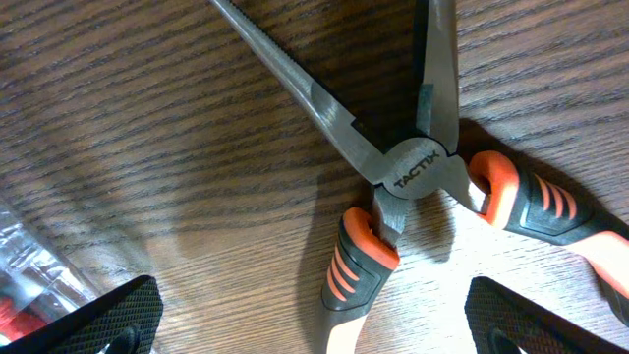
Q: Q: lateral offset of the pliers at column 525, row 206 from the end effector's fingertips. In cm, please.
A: Right by 5.1cm
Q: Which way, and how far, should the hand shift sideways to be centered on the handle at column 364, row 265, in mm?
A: Right by 14mm
